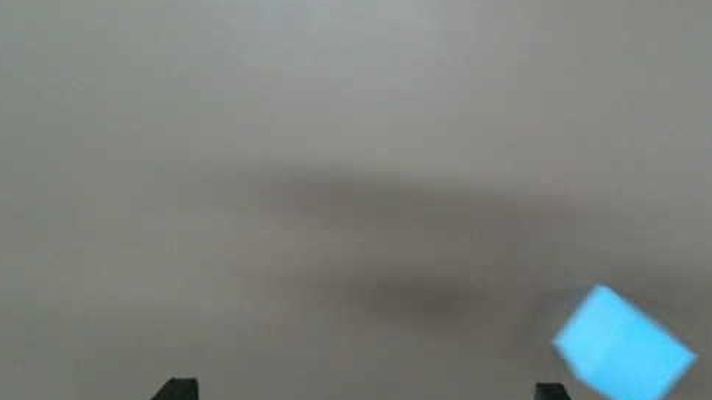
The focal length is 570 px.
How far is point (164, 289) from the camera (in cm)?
43.0
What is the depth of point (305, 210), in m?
0.424
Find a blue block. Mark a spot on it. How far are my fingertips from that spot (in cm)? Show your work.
Where the fingertips would meet: at (368, 392), depth: about 16.4 cm
Blue block: at (613, 346), depth: about 38.4 cm
Forward = object depth - fingertip depth = 38.4 - 16.4 = 22.0 cm
Right of the fingertips: about 15.2 cm
Down from the fingertips: about 5.2 cm
Straight-line distance = sqrt(forward^2 + right^2 + down^2) = sqrt(22.0^2 + 15.2^2 + 5.2^2) = 27.2 cm
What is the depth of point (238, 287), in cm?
43.3
